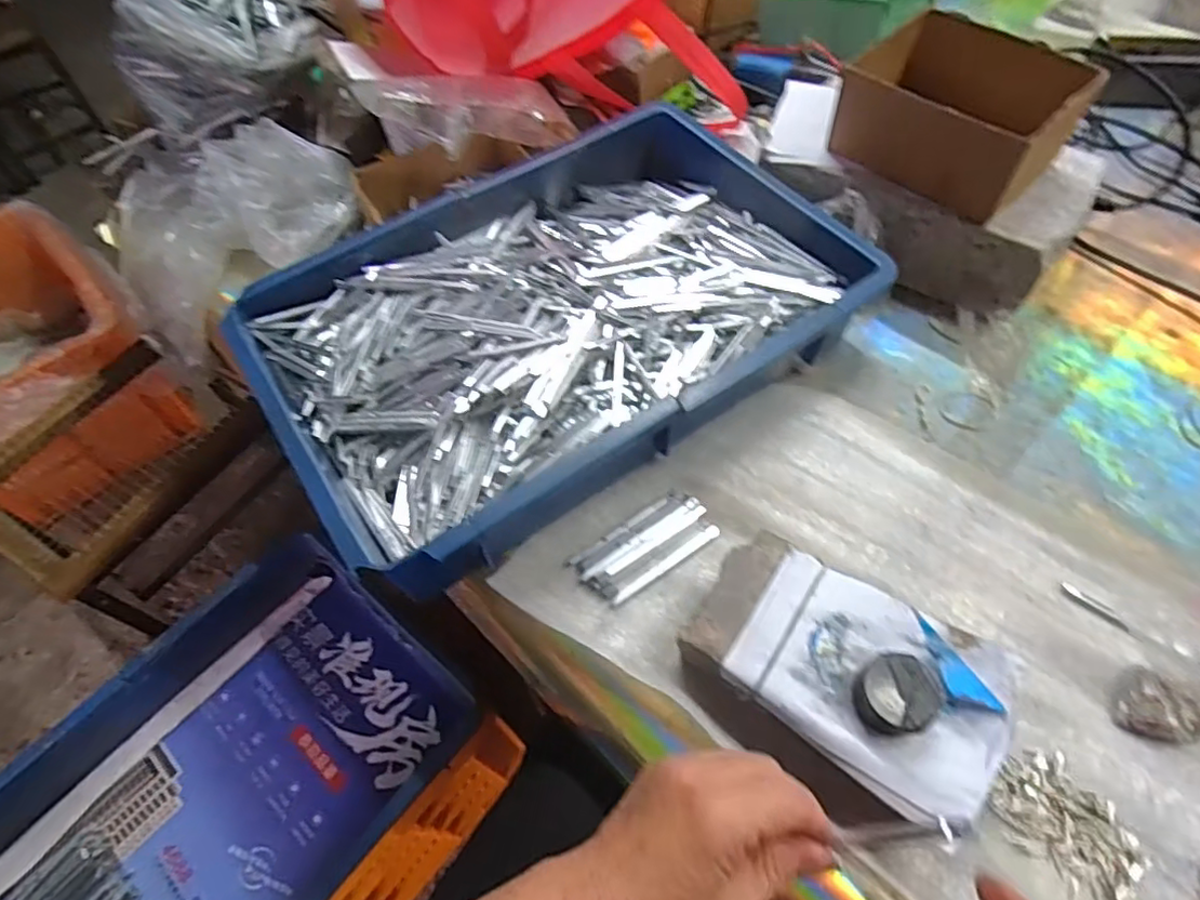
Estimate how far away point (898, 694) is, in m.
0.33
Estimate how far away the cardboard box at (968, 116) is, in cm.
51.3
